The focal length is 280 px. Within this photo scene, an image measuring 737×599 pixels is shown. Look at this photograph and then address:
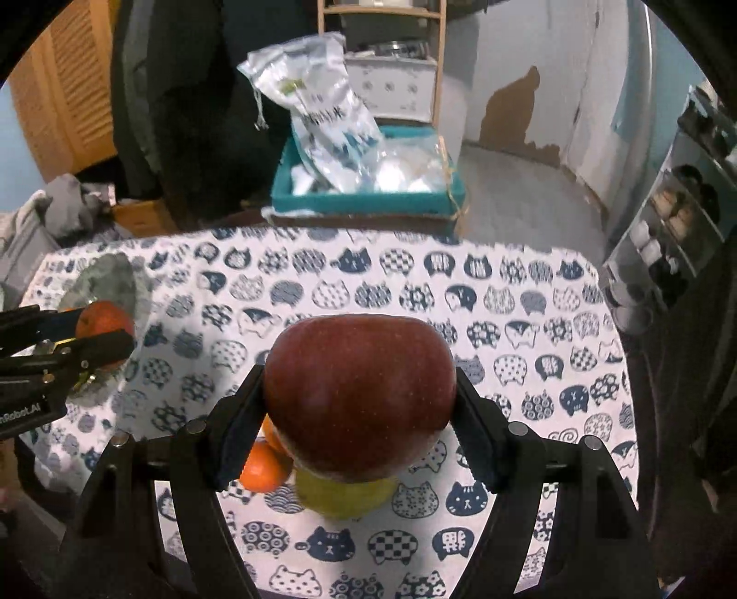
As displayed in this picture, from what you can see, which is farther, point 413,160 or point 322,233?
point 413,160

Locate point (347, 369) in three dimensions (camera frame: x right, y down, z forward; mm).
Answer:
(-3, 21, 83)

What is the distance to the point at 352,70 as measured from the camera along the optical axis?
0.515m

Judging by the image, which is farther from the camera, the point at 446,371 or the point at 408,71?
the point at 408,71

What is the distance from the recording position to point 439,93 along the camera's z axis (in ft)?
1.796

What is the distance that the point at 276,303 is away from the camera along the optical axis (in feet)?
1.062

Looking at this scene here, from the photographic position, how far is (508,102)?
1.103 metres

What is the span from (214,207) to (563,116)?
1839 mm

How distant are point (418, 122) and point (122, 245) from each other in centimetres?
72.2

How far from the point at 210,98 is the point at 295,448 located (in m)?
0.649

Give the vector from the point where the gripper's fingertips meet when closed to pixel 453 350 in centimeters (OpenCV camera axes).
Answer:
(10.4, 2.1, 16.5)

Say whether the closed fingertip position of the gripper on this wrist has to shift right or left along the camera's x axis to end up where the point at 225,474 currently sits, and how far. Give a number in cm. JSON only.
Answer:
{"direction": "left", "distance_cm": 3.9}

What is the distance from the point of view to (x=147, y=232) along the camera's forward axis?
83.0 centimetres

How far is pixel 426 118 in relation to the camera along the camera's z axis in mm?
605

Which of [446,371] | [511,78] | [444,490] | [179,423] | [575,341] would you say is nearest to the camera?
[446,371]

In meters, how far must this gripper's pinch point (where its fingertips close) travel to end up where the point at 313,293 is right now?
0.213

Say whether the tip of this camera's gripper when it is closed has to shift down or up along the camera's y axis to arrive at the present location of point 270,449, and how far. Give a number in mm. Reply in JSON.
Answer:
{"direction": "down", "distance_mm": 89}

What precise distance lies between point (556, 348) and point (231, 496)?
15.15 inches

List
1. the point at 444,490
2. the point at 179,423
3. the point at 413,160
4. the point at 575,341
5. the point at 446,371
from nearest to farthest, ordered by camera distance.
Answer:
the point at 446,371, the point at 444,490, the point at 179,423, the point at 575,341, the point at 413,160

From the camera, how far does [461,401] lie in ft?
0.313

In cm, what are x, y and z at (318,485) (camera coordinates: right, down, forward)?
(-2.7, 13.2, 16.9)

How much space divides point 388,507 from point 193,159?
0.700m

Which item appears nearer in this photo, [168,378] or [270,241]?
[168,378]

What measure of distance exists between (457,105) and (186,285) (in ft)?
3.401

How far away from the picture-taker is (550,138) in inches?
47.37

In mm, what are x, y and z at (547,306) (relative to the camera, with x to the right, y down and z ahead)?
(247, 11, 308)

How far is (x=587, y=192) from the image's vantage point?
3.758 feet
